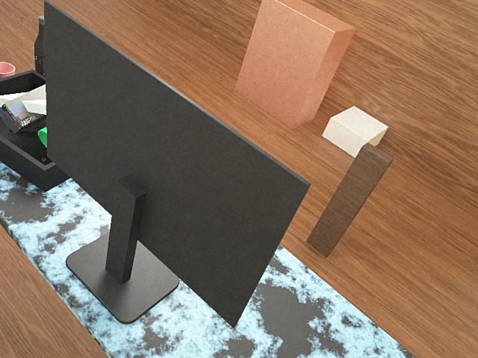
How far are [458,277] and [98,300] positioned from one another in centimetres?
254.0

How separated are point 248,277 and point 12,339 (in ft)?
4.576

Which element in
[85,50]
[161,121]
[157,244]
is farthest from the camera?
[157,244]

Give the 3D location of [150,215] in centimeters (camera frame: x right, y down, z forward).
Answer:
(-16.7, 7.0, 75.1)

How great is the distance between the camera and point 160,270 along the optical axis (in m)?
0.934

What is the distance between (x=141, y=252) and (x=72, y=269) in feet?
0.512

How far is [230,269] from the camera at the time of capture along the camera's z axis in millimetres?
666

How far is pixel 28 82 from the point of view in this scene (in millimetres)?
1291

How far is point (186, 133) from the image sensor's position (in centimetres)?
60.8

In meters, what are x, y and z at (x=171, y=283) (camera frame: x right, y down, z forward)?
(-0.155, 0.240, 0.914)

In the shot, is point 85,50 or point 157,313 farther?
point 157,313

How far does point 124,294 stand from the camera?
86.2cm

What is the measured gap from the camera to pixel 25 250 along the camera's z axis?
89.2 cm

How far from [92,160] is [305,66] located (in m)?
2.682

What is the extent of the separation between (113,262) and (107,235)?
12.6cm

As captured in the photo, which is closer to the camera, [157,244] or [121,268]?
[157,244]

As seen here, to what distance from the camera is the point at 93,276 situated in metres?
0.873

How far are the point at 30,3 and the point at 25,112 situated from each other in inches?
141.13

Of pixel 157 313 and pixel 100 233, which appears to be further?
pixel 100 233

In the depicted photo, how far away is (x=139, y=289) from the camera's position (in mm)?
880

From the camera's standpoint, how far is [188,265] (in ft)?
2.413

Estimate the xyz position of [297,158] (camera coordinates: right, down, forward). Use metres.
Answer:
(0.466, -0.163, 3.174)

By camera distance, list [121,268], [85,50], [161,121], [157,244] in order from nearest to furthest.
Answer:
[161,121], [85,50], [157,244], [121,268]
